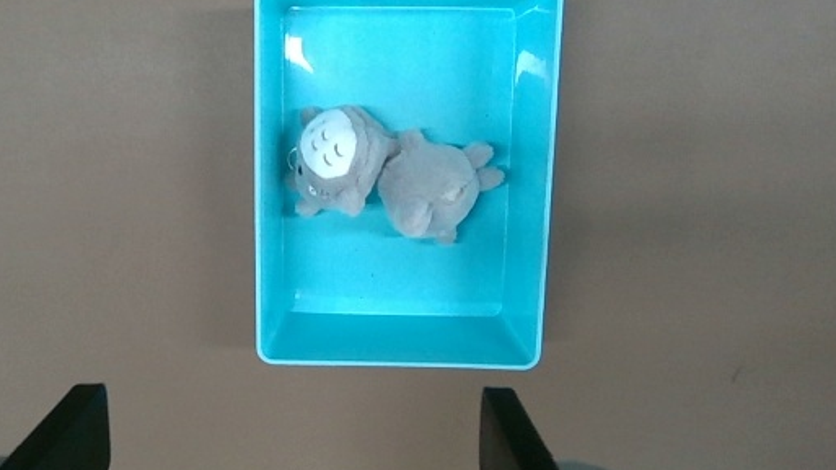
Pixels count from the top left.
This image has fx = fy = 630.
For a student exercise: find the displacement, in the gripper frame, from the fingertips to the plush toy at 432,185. 9.4 cm to the right, 2.8 cm up and 38.4 cm forward
